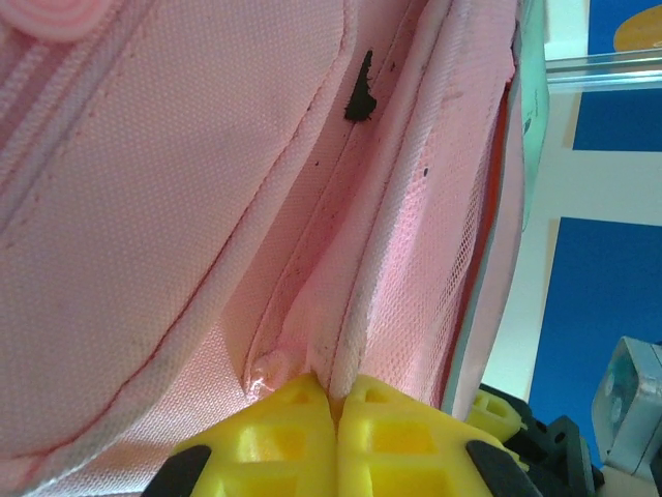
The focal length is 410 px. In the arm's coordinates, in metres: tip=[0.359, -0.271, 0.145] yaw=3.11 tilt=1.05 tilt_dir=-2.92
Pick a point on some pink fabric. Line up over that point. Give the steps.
Pink fabric: at (217, 240)
Going straight down, the gripper lands at: (268, 375)
Gap right in the image ~ -0.015 m
Gap up in the image ~ 0.039 m
Image right, in the arm's axes = (cos(yaw), sin(yaw)) = (cos(3.11), sin(3.11)) = (-1.000, 0.032)
Image up, in the arm's axes = (-sin(yaw), cos(yaw)) = (-0.032, -1.000)
Move = gap right * image right + gap up * image up = -0.015 * (-1.000, 0.032) + 0.039 * (-0.032, -1.000) = (0.014, -0.039) m
New position = tip + move = (0.359, -0.271) + (0.014, -0.039) = (0.373, -0.310) m
Distance to move = sqrt(0.014**2 + (-0.039)**2) = 0.041 m
Already lined up (within 0.02 m)? 0.041 >= 0.02, so no
